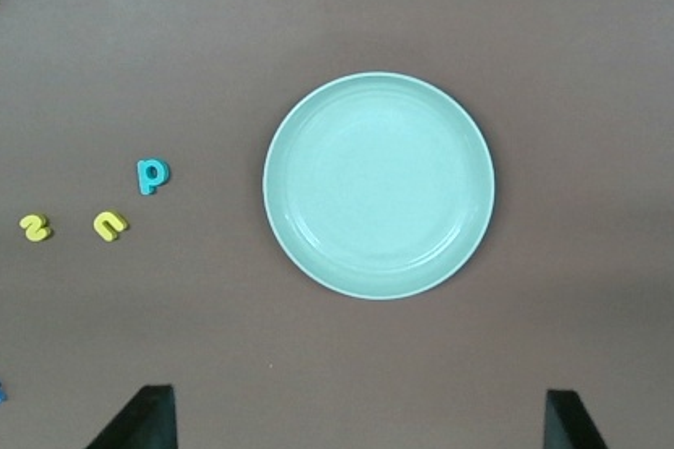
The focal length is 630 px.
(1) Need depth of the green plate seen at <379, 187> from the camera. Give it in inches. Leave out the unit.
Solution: 22.0
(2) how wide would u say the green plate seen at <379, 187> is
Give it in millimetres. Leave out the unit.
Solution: 199
